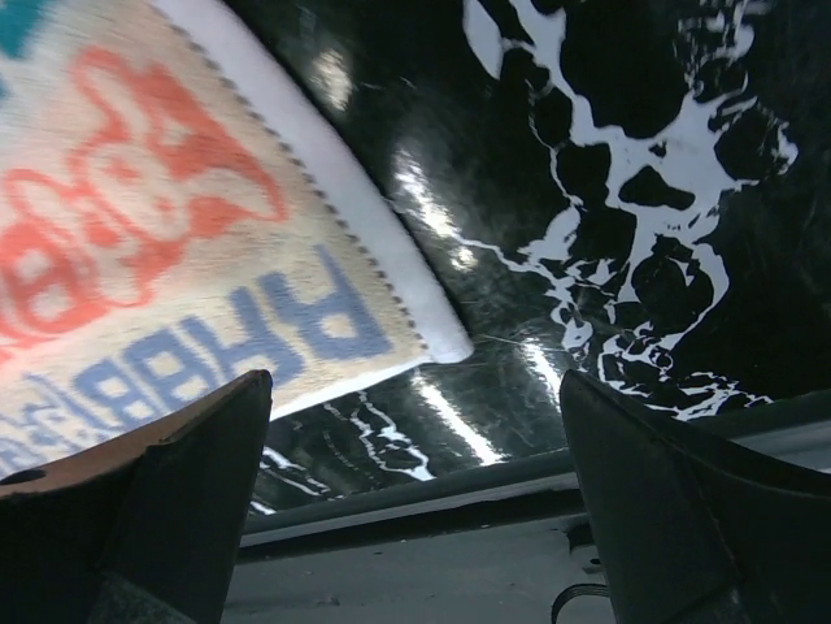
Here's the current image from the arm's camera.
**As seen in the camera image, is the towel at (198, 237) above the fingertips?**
Yes.

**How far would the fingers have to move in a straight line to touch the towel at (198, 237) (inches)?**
Around 3.2 inches to the towel at (198, 237).

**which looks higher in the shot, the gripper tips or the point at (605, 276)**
In the shot, the point at (605, 276) appears higher than the gripper tips.

